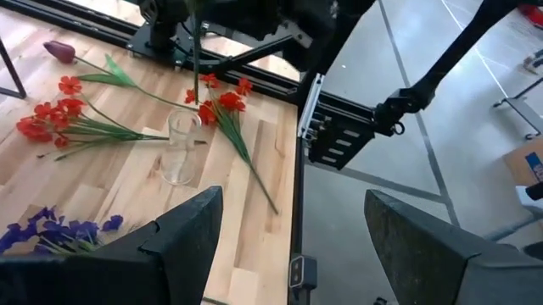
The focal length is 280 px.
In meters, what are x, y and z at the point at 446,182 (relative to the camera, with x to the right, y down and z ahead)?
(1.386, 0.223, 2.179)

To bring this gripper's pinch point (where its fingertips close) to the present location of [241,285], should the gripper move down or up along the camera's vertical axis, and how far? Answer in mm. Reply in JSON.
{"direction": "down", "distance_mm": 184}

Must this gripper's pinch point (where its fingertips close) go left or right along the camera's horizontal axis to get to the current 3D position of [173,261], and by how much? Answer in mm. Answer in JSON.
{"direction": "left", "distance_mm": 36}

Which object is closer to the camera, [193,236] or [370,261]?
[193,236]

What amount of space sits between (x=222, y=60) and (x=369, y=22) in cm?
350.8

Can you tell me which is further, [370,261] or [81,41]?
[370,261]

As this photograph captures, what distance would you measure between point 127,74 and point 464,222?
7.509 feet

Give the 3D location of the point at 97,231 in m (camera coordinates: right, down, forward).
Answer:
(-0.244, 0.107, 0.377)

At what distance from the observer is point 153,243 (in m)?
0.063

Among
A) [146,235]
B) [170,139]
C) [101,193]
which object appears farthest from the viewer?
[170,139]

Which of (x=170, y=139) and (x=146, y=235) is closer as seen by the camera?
(x=146, y=235)

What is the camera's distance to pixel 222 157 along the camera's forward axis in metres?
0.550

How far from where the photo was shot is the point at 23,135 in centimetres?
44.2

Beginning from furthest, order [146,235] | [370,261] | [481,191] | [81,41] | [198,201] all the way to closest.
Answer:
[481,191] > [370,261] > [81,41] > [198,201] > [146,235]

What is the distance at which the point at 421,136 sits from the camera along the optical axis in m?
2.439

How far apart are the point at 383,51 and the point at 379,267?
99.66 inches

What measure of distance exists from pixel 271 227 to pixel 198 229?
16.89 inches

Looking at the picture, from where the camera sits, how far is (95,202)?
16.59 inches

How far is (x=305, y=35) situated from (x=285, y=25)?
2.6 cm

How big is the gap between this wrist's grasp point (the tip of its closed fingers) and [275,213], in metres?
0.419

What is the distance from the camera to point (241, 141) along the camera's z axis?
576 millimetres

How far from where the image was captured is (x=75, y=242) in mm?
359

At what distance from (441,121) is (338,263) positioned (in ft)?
6.757

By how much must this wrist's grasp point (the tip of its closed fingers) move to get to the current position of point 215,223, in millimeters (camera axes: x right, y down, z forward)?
(-32, 7, -6)

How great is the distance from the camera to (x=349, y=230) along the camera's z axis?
159.3 cm

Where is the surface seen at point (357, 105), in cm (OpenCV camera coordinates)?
(23.9, -14.0, 77.8)

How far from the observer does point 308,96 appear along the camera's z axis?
2.171 ft
